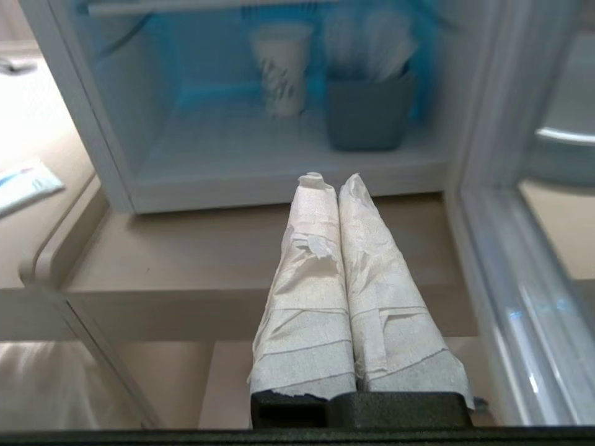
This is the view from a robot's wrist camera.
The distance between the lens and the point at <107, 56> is 36.0 centimetres.
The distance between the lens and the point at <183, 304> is 38.6 centimetres.
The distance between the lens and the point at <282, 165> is 41.6 centimetres.
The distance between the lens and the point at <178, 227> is 43.0 centimetres.
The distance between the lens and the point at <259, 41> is 43.3 centimetres.
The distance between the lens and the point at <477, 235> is 31.9 centimetres.
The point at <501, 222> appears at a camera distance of 31.0 centimetres.
